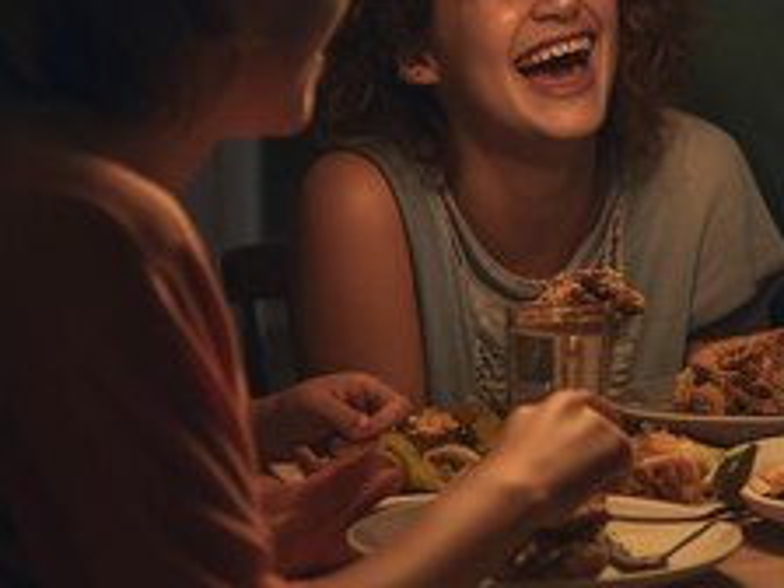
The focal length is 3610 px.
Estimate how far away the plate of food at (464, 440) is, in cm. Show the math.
Edge pixels: (388, 450), (750, 473)
Actual size ≈ 24.2 cm
Size in the image = √((750 - 388)² + (473 - 450)²) = 363 px
Depth = focal length · actual size / size in the image = 3610 · 24.2 / 363 = 240.7 cm
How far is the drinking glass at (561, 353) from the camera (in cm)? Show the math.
Edge pixels: (508, 352), (613, 352)
Actual size ≈ 6.7 cm
Size in the image = 613 - 508 = 105 px
Depth = focal length · actual size / size in the image = 3610 · 6.7 / 105 = 230.4 cm
